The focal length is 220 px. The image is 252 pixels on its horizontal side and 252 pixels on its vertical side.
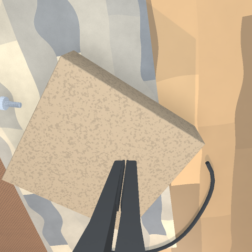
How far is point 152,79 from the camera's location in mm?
306

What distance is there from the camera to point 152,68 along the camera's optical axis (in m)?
0.300

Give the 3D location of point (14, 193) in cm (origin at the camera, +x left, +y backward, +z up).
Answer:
(77.7, -157.4, -46.9)

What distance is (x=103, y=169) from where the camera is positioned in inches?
11.97

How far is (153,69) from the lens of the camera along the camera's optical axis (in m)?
0.300

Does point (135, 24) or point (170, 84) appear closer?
point (135, 24)

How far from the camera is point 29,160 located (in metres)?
0.302

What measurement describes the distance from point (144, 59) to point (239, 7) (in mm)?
131

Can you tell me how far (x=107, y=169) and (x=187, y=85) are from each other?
0.536 feet

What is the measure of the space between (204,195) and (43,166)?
0.278 meters

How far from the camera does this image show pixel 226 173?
14.53 inches

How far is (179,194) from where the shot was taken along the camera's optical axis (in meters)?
0.393

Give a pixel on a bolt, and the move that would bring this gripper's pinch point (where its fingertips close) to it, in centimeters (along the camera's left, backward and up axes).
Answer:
[7,103], offset (16.6, -20.4, 5.0)

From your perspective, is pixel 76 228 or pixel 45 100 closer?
pixel 45 100

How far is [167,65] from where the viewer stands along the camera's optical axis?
297 mm

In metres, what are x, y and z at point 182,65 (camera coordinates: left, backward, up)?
(-0.078, -0.297, 0.082)

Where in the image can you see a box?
(96, 135)

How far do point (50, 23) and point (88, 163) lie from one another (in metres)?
0.186

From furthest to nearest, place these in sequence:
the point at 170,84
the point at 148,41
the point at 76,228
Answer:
the point at 76,228
the point at 170,84
the point at 148,41
